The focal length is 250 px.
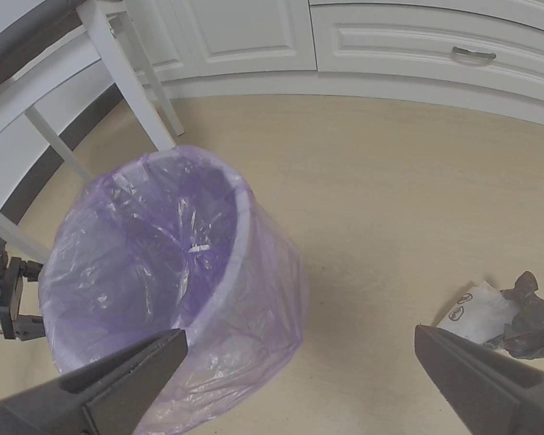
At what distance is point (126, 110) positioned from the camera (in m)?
0.987

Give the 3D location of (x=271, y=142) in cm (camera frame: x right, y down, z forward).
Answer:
(-0.4, -18.6, 61.0)

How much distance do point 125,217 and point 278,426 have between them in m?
0.334

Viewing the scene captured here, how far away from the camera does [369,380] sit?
0.293 m

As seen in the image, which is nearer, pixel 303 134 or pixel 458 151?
pixel 458 151

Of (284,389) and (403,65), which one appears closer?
(284,389)

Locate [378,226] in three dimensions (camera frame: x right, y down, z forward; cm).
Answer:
(18.7, 1.7, 41.6)

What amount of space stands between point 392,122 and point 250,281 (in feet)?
1.875

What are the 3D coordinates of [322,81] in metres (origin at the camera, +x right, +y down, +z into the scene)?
(0.141, -0.390, 0.652)

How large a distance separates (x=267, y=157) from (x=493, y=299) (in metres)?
0.514

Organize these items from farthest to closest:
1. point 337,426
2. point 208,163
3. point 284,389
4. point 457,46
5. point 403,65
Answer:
point 403,65, point 457,46, point 284,389, point 337,426, point 208,163

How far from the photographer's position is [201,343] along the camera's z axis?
14.8cm

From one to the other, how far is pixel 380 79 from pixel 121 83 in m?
0.609

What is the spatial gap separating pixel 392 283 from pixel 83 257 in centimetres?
41.7

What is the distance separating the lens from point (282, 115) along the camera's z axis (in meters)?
0.670

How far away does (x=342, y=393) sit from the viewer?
293 millimetres

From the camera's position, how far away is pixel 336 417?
275mm

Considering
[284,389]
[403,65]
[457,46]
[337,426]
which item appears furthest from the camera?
[403,65]

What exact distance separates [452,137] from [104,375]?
2.233 feet

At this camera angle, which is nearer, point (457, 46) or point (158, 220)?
point (158, 220)

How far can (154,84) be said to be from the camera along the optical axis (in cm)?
58.6

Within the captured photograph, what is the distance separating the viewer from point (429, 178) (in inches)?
17.44

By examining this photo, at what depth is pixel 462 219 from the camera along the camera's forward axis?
0.378 m
